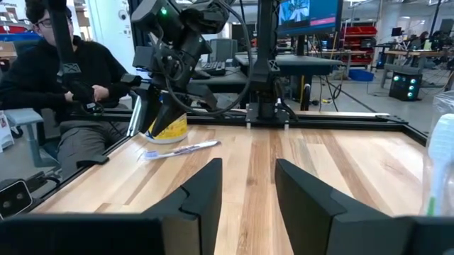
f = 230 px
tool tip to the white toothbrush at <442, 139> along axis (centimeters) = 4
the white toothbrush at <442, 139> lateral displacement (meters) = right: 0.13
